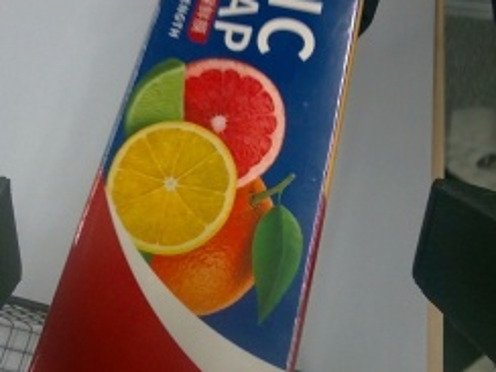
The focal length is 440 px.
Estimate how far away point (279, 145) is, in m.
0.10
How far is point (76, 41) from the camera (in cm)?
37.0
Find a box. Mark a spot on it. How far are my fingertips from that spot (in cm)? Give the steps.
Where the fingertips would meet: at (206, 190), depth ≈ 10.8 cm
Box: at (163, 362), depth ≈ 9.3 cm
Forward = object depth − fingertip depth = 9.3 − 10.8 = -1.5 cm
Right of the fingertips ≈ -1.0 cm
Down from the fingertips ≈ 3.7 cm
Total distance = √(forward² + right² + down²) = √((-1.5)² + (-1.0)² + 3.7²) = 4.1 cm
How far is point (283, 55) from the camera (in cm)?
10.9
